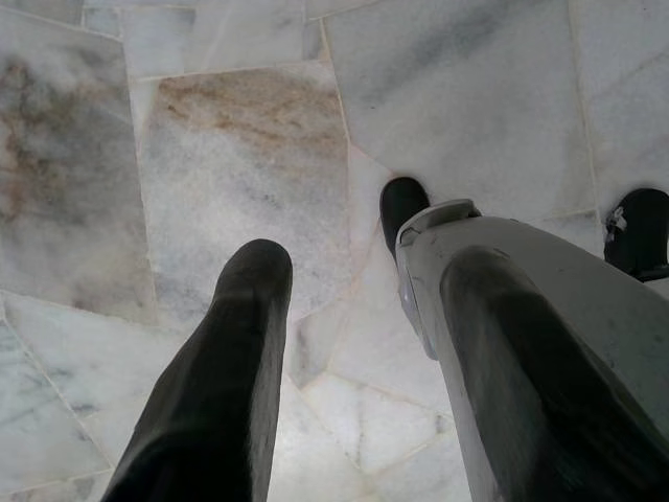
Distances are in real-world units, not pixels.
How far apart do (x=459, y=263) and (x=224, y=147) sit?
56.9cm

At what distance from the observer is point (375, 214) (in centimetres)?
61.3

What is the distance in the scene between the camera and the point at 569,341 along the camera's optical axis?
2.59 inches

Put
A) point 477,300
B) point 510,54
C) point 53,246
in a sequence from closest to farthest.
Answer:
point 477,300 → point 510,54 → point 53,246

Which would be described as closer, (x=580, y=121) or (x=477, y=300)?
(x=477, y=300)

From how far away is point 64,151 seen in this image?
63.6 cm

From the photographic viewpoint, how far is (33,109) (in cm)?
62.8

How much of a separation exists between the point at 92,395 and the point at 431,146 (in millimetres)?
667

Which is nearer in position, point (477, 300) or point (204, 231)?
point (477, 300)

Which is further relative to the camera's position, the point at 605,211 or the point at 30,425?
the point at 30,425

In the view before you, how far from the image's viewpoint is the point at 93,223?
0.651 meters

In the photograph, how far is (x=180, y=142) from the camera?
2.033 feet

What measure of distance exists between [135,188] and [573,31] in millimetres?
644

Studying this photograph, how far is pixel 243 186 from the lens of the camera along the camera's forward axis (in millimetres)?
622

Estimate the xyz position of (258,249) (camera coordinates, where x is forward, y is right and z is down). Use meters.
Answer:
(0.098, -0.018, 0.000)

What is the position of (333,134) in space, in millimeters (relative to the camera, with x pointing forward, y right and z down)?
(600, -5, -160)

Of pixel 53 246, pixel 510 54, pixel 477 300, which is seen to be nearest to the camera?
pixel 477 300

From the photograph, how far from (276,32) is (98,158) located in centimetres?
31.9

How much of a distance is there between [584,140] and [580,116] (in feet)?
0.107

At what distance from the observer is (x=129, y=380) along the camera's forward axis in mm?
692

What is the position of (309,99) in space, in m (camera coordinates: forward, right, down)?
(0.594, -0.039, -0.206)

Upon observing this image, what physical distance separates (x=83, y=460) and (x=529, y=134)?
88.4 cm

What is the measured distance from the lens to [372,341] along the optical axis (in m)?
0.646
